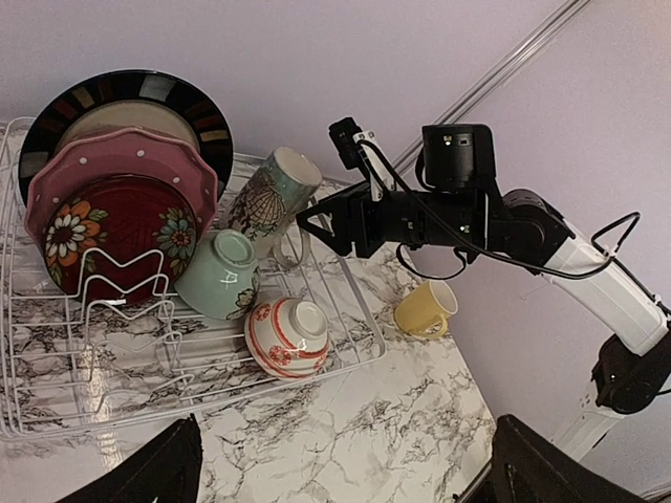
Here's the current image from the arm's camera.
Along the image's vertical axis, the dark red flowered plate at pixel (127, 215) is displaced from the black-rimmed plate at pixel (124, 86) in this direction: down.
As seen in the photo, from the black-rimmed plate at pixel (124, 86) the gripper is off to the right.
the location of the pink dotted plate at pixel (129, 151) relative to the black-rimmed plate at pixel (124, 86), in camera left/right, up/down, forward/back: 4 millimeters to the right, 54 millimeters down and 18 millimeters forward
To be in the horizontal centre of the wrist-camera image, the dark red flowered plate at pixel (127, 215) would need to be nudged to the right.
